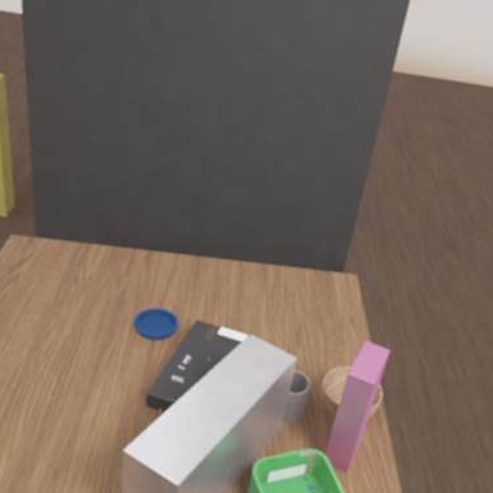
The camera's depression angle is 32 degrees.
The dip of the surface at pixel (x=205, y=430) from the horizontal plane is 0 degrees.
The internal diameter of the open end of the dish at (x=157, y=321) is 2 in.
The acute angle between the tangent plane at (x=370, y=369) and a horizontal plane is 0 degrees.
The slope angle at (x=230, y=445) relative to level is 90 degrees.
